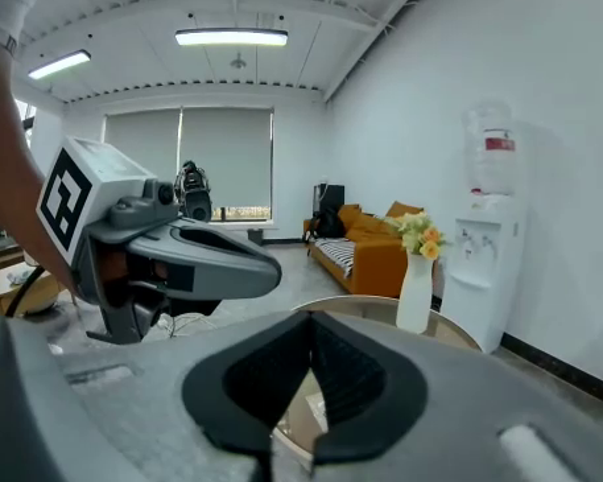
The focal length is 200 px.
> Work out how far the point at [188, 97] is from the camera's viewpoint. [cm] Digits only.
285.2
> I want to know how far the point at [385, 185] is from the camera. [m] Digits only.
1.974
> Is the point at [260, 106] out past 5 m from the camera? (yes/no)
no
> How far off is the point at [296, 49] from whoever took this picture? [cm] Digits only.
202.6
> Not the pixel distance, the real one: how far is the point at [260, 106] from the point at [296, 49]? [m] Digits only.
1.365
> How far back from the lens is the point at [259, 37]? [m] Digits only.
1.425
